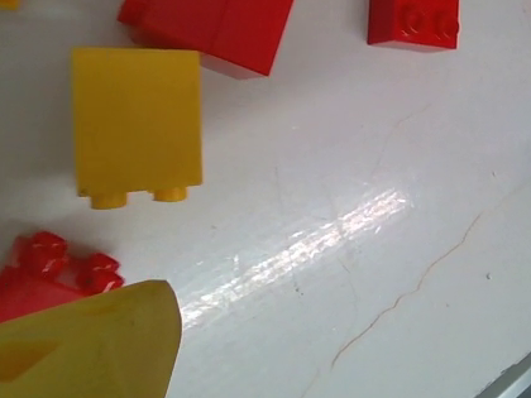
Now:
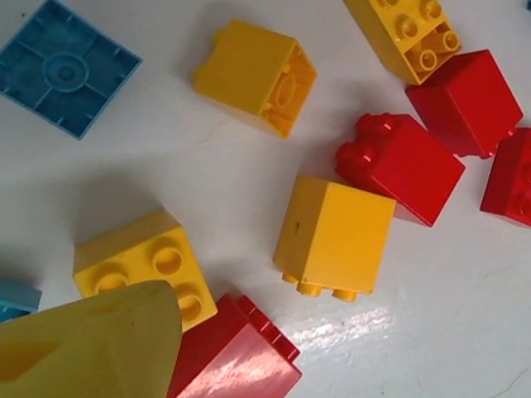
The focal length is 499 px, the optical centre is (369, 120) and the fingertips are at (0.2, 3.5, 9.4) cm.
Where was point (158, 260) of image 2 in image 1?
out of view
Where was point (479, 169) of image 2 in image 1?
out of view
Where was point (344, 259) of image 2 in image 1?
[139, 148]
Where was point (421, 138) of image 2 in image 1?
out of view
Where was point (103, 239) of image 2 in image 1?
out of view
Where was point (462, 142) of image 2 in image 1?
out of view
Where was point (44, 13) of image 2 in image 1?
out of view
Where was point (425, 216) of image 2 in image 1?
[254, 63]
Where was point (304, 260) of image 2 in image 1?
[73, 167]
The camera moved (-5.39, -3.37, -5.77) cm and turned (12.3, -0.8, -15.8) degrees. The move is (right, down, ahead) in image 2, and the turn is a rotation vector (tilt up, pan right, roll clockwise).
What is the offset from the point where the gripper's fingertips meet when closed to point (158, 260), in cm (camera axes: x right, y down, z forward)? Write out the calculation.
In image 1: out of view, so can't triangulate
Depth ~ 14.8 cm
Right of the camera = (x - centre x) * depth / focal length = (158 - 369) * 14.8 / 499 = -6.3 cm
Down from the camera = (y - centre y) * depth / focal length = (260 - 120) * 14.8 / 499 = 4.2 cm
Offset = (right, down, depth) - fingertips = (-6.3, 4.2, 14.8) - (0.2, 3.5, 9.4) = (-6.5, 0.7, 5.4) cm
Is that point where the fingertips would close? no
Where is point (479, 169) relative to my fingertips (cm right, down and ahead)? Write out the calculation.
In image 1: out of view, so can't triangulate
Depth ~ 26.4 cm
Right of the camera = (x - centre x) * depth / focal length = (479 - 369) * 26.4 / 499 = 5.8 cm
Down from the camera = (y - centre y) * depth / focal length = (169 - 120) * 26.4 / 499 = 2.6 cm
Offset = (right, down, depth) - fingertips = (5.8, 2.6, 26.4) - (0.2, 3.5, 9.4) = (5.6, -0.9, 17.0) cm
Is that point where the fingertips would close? no
